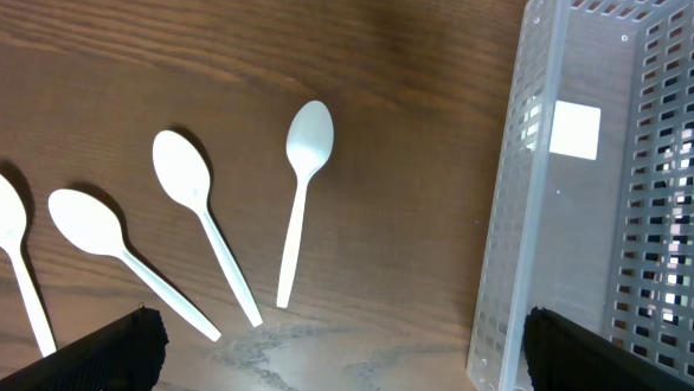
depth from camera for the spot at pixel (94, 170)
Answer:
approx. 307 mm
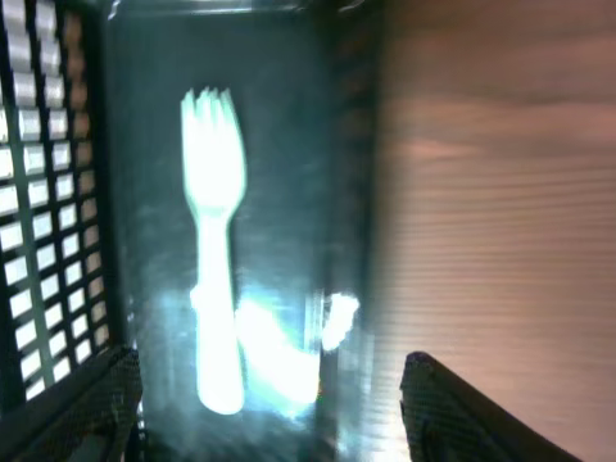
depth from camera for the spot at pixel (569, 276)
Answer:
approx. 209 mm
